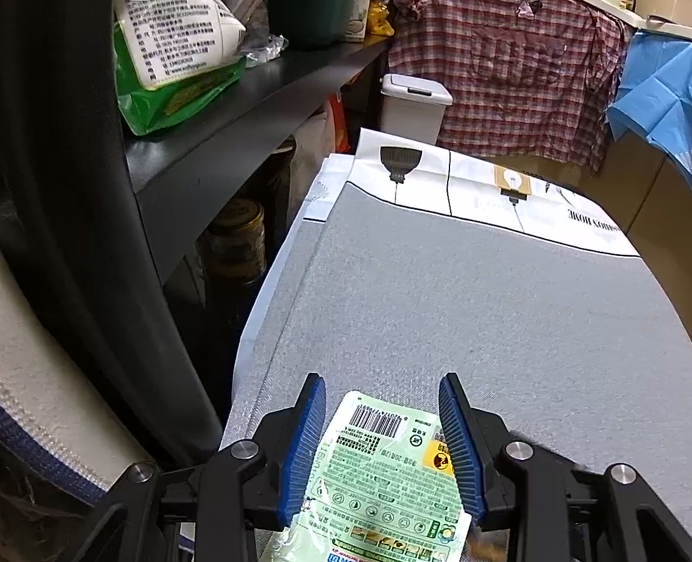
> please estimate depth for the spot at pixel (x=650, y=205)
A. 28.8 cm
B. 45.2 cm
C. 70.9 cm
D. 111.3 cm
C. 70.9 cm
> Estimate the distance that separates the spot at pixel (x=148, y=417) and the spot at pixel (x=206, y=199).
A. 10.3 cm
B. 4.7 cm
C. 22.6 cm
A. 10.3 cm
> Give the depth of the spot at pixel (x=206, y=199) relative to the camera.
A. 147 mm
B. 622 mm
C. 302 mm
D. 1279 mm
A. 147 mm
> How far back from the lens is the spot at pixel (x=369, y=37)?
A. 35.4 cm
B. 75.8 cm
B. 75.8 cm
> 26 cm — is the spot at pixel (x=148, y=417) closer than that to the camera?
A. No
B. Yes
B. Yes
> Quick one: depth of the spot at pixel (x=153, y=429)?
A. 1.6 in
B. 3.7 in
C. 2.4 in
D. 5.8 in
D. 5.8 in
